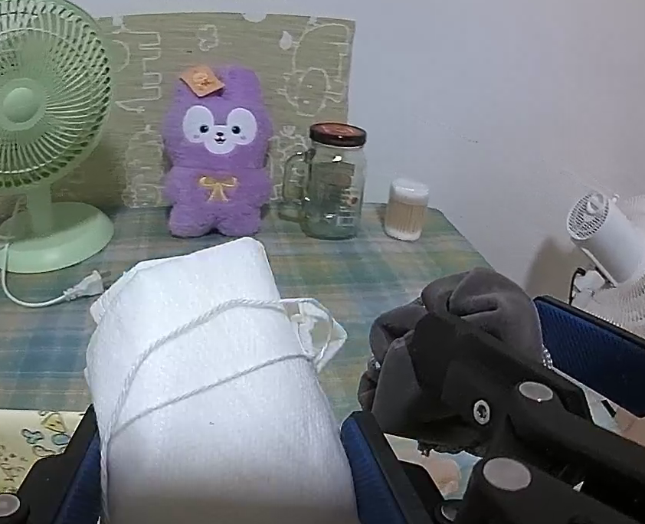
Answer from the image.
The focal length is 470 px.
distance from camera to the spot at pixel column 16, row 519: 5.8 centimetres
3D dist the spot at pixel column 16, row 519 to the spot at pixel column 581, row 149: 97.0 centimetres
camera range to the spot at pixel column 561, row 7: 65.5 centimetres
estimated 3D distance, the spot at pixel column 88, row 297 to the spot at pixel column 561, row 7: 85.2 centimetres
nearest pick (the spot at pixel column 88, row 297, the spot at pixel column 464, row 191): the spot at pixel column 88, row 297
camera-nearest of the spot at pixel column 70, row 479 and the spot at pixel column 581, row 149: the spot at pixel column 70, row 479
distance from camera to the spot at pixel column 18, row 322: 40.2 centimetres
